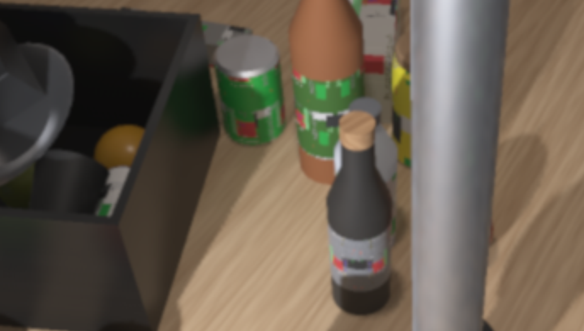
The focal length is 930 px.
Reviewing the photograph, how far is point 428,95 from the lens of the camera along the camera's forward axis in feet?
1.724

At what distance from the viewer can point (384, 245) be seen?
850mm

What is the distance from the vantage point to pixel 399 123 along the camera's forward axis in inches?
39.97

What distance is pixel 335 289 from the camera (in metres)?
0.907

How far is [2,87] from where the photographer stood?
0.914 m

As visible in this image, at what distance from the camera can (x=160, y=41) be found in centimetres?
102.3

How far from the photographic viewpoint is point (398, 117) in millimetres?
1014

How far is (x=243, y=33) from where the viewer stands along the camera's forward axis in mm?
1190

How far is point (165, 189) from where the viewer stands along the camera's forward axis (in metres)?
0.915
